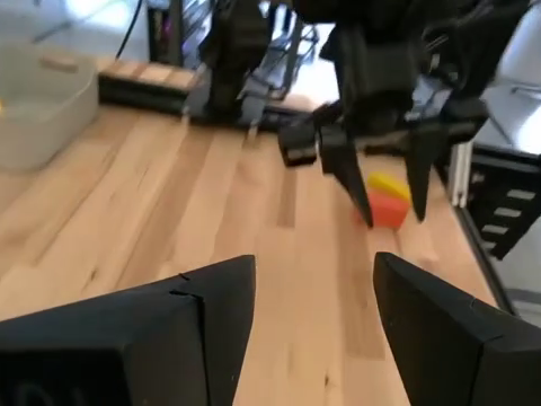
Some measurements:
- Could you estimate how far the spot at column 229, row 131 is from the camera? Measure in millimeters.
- I'd estimate 592 millimeters.
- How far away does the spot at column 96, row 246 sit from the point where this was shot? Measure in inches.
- That's 14.8 inches.
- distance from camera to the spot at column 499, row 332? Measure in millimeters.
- Somewhere near 59 millimeters.
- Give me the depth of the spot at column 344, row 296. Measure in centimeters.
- That's 37.6 centimeters.
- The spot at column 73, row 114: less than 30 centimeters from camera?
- No.
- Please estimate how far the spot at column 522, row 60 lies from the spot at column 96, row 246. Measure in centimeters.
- Close to 426.8 centimeters.
